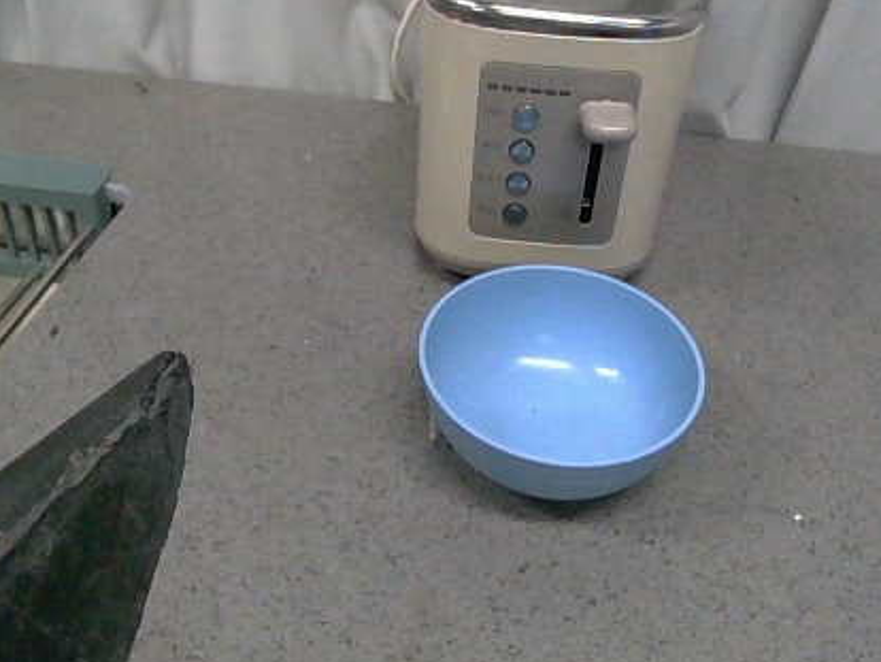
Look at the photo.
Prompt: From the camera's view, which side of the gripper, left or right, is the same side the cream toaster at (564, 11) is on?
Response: Right.

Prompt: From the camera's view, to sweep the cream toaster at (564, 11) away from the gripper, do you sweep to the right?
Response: Yes.

